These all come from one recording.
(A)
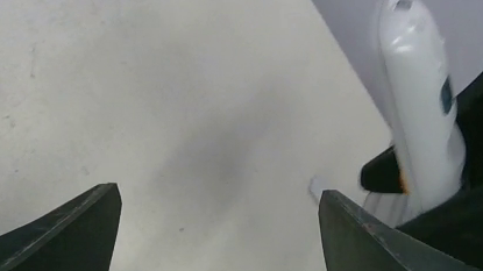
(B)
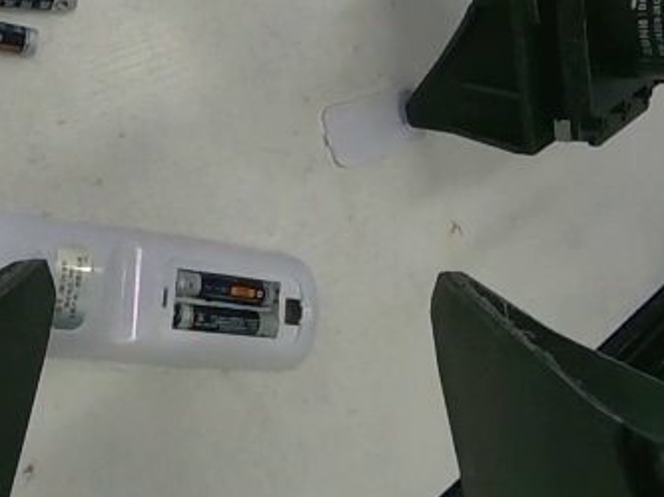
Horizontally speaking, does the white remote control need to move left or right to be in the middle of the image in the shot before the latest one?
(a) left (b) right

(a)

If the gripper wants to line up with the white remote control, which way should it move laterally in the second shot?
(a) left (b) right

(a)

